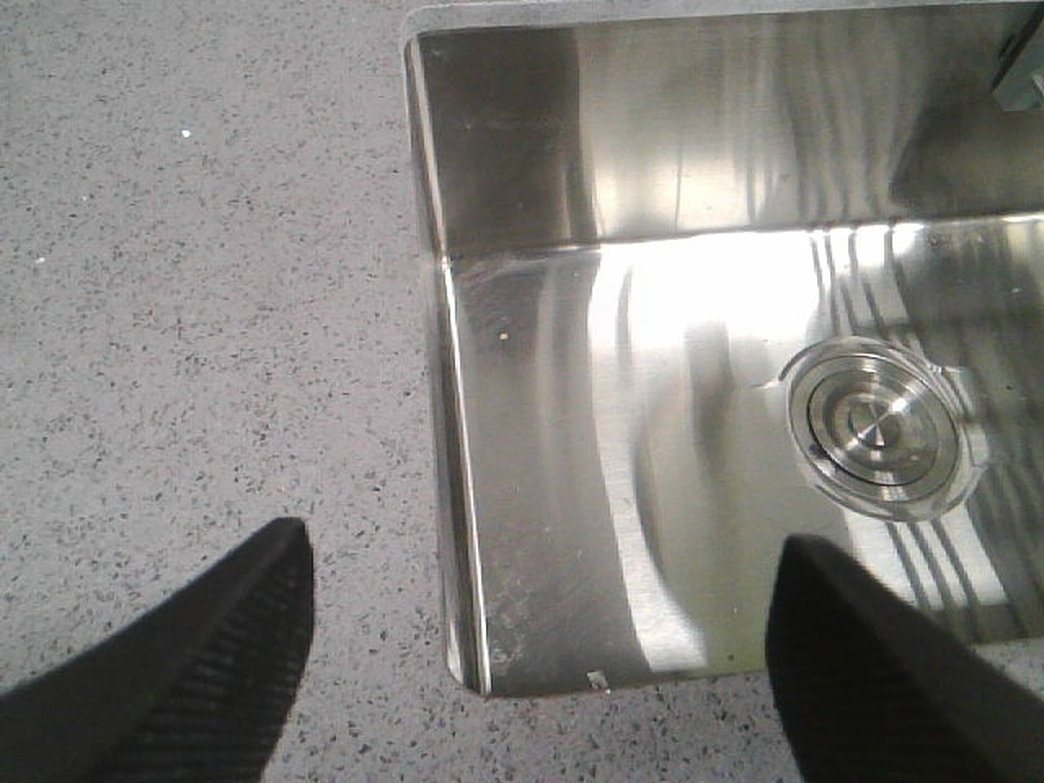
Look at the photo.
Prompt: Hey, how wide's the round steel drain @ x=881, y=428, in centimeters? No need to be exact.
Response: Just about 11 centimeters.

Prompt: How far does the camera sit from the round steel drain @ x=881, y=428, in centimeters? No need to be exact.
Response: Around 54 centimeters.

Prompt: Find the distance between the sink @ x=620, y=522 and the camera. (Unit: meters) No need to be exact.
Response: The depth is 0.48 meters.

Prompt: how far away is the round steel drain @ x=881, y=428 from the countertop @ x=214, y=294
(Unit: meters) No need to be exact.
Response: roughly 0.43 meters

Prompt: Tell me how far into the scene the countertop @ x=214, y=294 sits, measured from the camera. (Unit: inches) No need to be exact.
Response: Depth: 13 inches.

